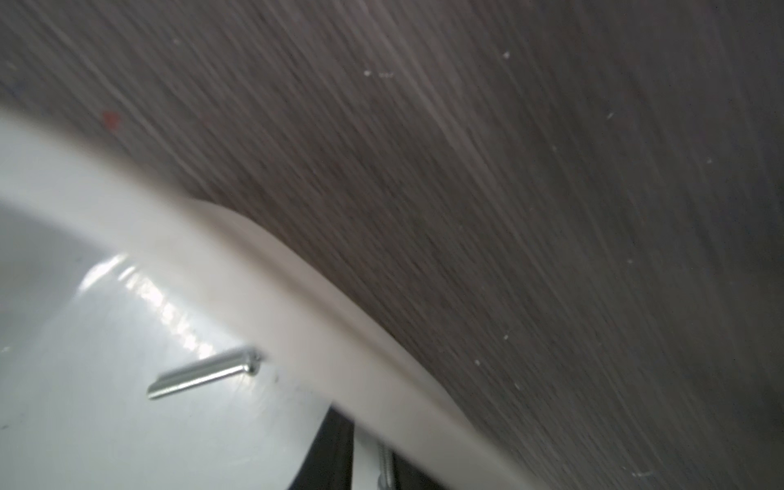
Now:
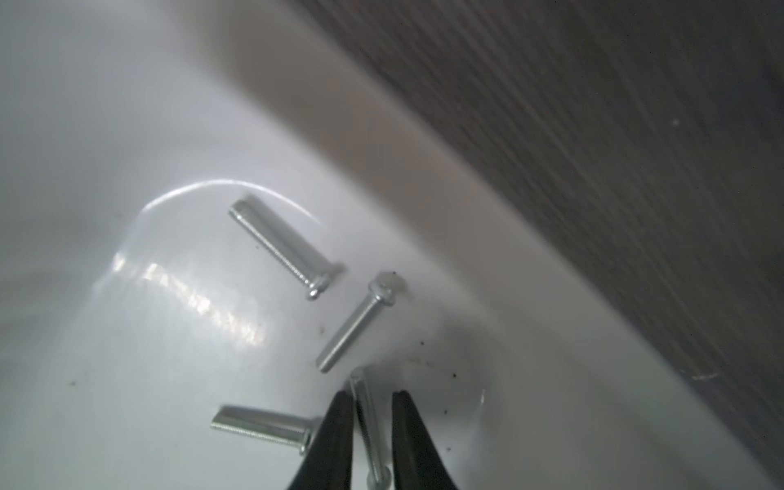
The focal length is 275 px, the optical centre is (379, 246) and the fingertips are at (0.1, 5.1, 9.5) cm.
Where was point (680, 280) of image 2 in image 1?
[626, 390]
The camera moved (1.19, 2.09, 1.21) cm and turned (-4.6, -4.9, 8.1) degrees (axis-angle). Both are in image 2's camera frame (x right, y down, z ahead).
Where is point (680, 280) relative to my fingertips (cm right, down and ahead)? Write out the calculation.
Same point in image 1: (626, 390)
Lens distortion: small, but non-square pixels can throw off triangulation
Depth: about 10.3 cm
Right of the camera = (x - centre x) * depth / focal length = (680 - 379) * 10.3 / 275 = 11.3 cm
Down from the camera = (y - centre y) * depth / focal length = (280 - 246) * 10.3 / 275 = 1.3 cm
From the fingertips = (right, down, depth) - fingertips = (11.3, 1.3, 10.3) - (0.1, 5.1, 9.5) = (11.2, -3.8, 0.8) cm
Between the fingers? no
